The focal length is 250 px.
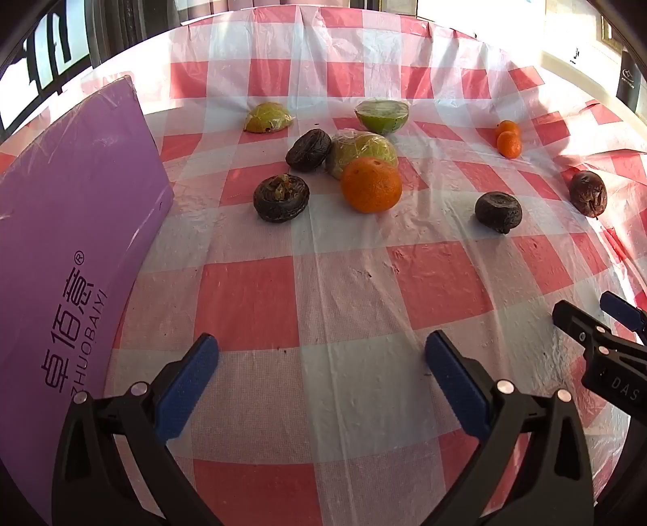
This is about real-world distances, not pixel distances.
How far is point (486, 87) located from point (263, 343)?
0.471 meters

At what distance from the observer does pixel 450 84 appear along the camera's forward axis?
0.275 m

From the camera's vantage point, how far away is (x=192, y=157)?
232 millimetres

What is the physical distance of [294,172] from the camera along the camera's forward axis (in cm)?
19.9

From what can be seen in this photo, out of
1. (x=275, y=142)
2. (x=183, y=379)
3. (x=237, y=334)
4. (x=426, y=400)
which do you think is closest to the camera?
(x=183, y=379)

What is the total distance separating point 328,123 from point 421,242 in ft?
0.668

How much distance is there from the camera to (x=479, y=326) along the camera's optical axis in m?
0.117

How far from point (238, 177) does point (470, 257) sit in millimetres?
195

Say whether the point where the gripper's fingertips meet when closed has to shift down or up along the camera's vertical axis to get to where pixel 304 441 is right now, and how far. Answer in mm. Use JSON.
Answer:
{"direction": "down", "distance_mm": 40}

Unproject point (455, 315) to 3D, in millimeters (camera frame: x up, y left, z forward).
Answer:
(-27, -73, 122)

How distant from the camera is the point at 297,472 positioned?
79 millimetres

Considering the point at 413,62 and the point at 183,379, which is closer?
the point at 183,379

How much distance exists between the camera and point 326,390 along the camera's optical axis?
10.2 centimetres

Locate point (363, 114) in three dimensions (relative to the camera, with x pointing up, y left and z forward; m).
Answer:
(0.160, -0.043, 0.226)

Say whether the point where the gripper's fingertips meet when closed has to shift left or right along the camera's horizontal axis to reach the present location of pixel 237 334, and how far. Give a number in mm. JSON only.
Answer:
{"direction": "left", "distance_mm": 42}

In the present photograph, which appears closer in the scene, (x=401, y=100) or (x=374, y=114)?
(x=374, y=114)

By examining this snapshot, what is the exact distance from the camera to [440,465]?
7.6 cm

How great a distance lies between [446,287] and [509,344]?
2.11 inches

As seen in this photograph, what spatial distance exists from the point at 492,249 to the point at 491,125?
295 millimetres

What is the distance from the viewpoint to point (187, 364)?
8.0 cm

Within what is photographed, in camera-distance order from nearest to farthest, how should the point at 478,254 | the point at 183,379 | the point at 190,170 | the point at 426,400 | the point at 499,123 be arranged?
the point at 183,379, the point at 426,400, the point at 478,254, the point at 190,170, the point at 499,123

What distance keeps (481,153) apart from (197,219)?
0.325 metres

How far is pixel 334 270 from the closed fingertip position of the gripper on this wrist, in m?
0.035

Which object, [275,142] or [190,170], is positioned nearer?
[190,170]

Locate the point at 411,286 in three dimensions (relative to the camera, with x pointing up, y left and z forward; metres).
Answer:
(-0.011, -0.050, 0.134)

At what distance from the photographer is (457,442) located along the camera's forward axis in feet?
0.269

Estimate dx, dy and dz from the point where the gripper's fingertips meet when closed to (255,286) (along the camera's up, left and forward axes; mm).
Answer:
(24, 37, 4)
